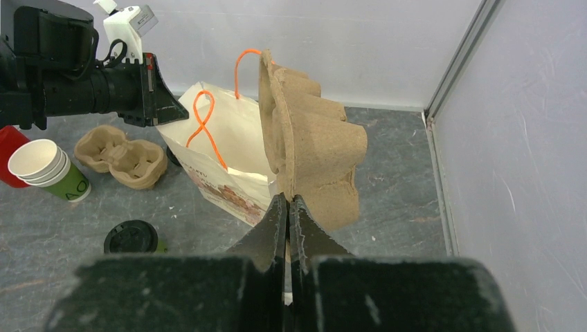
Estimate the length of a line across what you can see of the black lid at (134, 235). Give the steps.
Actual span ≈ 8.5 cm
Edges: (106, 236), (157, 235)
Span in the image = √((157 − 106)² + (236 − 235)²) = 51 px
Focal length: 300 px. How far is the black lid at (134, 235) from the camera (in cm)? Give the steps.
Depth = focal length × actual span ÷ span in the image = 300 × 8.5 ÷ 51 = 50.0 cm
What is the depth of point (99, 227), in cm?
65.5
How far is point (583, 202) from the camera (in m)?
0.363
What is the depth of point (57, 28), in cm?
29.2
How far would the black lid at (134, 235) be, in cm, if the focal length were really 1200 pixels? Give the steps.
Depth = focal length × actual span ÷ span in the image = 1200 × 8.5 ÷ 51 = 200.0 cm
